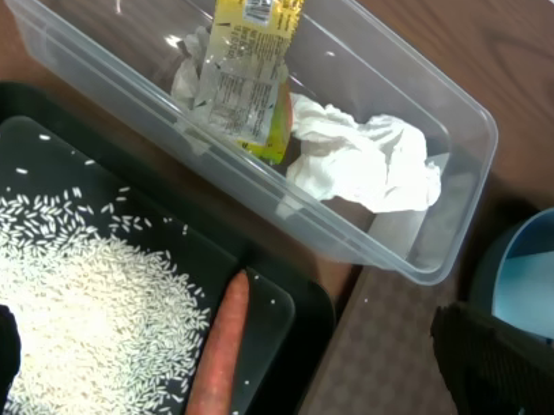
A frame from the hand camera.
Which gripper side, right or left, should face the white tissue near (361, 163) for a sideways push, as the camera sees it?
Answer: right
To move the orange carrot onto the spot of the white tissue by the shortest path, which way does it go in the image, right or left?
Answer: right
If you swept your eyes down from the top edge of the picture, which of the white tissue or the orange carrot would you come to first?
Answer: the white tissue
